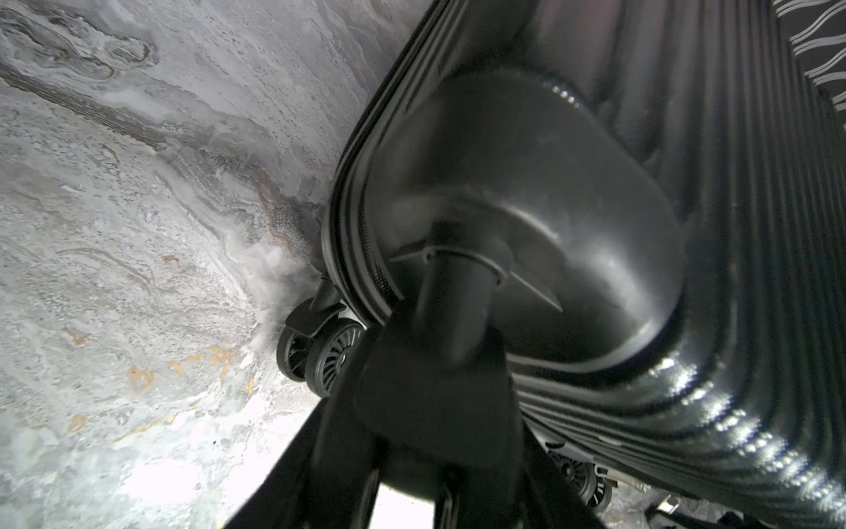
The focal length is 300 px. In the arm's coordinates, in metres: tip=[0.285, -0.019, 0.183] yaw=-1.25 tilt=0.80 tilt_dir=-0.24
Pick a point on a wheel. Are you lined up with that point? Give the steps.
Wheel: pixel (339, 335)
Where the gripper would land, going straight down: (327, 361)
Error right in the picture ≈ 0.008 m
Error up in the picture ≈ 0.017 m
Picture right, in the arm's axes = (cos(yaw), sin(yaw)) = (cos(-1.25), sin(-1.25)) = (0.315, -0.949)
Picture up, in the arm's axes = (-sin(yaw), cos(yaw)) = (0.949, 0.315)
Move = error right * picture right + error up * picture up = 0.008 * (0.315, -0.949) + 0.017 * (0.949, 0.315) = (0.019, -0.002) m
Target = tip + move = (0.285, -0.019) + (0.019, -0.002) = (0.304, -0.021) m
Distance to move = sqrt(0.019^2 + (-0.002)^2) = 0.019 m
Lined up (within 0.02 m)? 0.019 < 0.02, so yes
